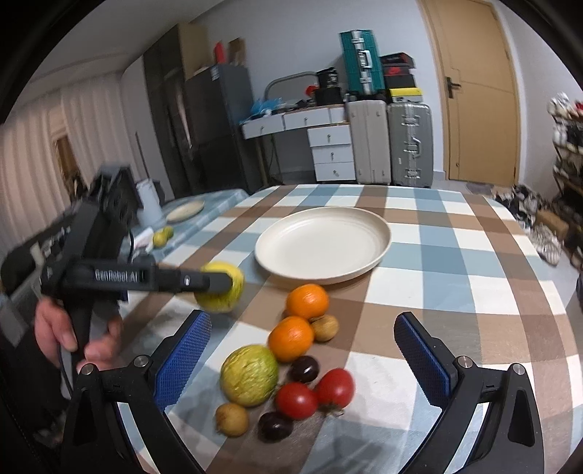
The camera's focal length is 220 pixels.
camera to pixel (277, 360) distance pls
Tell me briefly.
Estimated at 0.176 m.
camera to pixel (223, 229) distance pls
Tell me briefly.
Estimated at 0.470 m.
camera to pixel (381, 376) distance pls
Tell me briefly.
Estimated at 0.160 m.
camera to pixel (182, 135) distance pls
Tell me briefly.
Estimated at 2.113 m.
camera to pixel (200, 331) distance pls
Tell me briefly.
Estimated at 0.100 m.
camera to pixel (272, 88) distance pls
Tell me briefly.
Estimated at 1.882 m.
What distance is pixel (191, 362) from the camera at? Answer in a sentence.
It's 0.086 m away.
